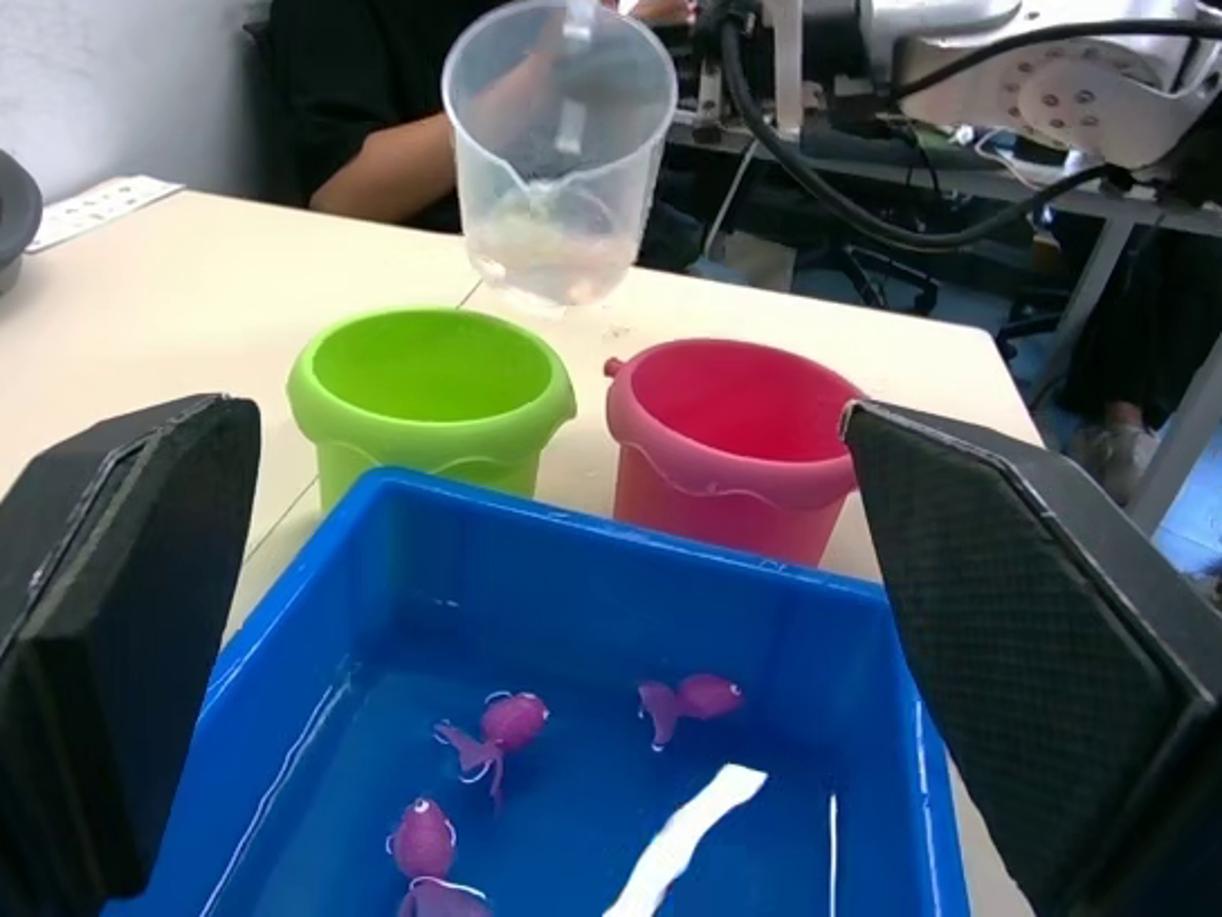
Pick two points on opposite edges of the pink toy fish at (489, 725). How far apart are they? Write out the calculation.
Real span ≈ 3.1 cm
Opposite edges: (463, 773), (508, 692)
Span in the image = √((508 - 463)² + (773 - 692)²) = 93 px
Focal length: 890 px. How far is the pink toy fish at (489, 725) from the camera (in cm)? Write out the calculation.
Distance from the camera = focal length × real span / span in the image = 890 × 3.1 / 93 = 29.7 cm
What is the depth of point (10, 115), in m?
0.733
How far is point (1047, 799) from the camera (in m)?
0.066
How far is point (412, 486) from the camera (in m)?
0.315
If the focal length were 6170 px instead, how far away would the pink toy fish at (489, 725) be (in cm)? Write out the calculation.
Distance from the camera = focal length × real span / span in the image = 6170 × 3.1 / 93 = 205.7 cm
